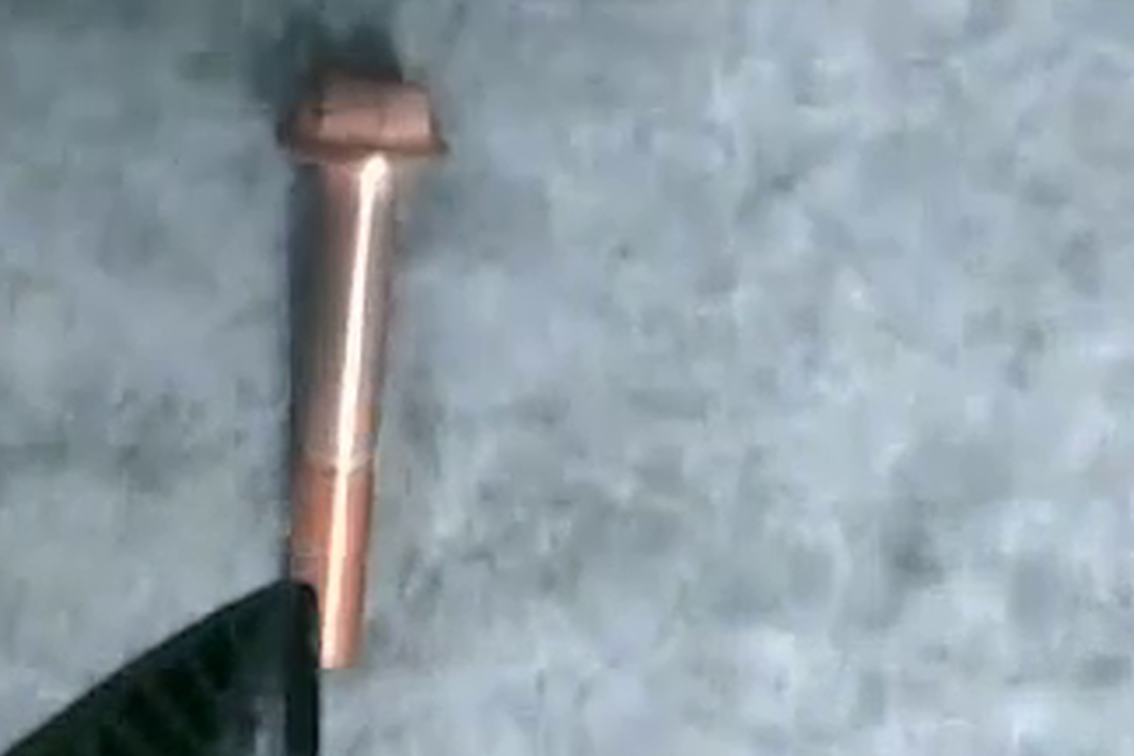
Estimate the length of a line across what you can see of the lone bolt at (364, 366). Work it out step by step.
True size ~ 7.1 cm
Opposite edges: (364, 75), (364, 628)
Size in the image = 628 - 75 = 553 px
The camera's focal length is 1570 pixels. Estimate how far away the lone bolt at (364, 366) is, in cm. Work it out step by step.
Depth = focal length * true size / size in the image = 1570 * 7.1 / 553 = 20.2 cm
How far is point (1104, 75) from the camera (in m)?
0.188
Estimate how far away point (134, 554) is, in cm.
20.1
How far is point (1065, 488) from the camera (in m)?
0.197
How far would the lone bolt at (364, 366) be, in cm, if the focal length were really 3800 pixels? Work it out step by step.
Depth = focal length * true size / size in the image = 3800 * 7.1 / 553 = 48.8 cm
